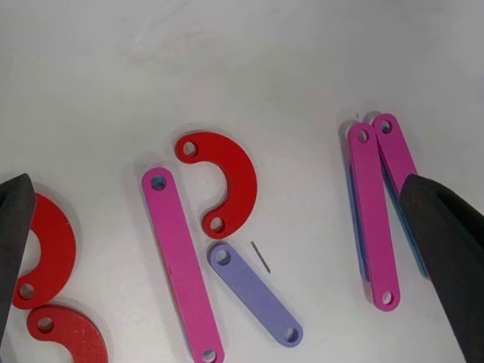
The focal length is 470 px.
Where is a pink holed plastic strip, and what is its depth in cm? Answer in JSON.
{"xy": [362, 138], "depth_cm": 32.3}
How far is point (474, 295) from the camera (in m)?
0.09
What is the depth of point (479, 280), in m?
0.09
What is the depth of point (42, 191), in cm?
28.0
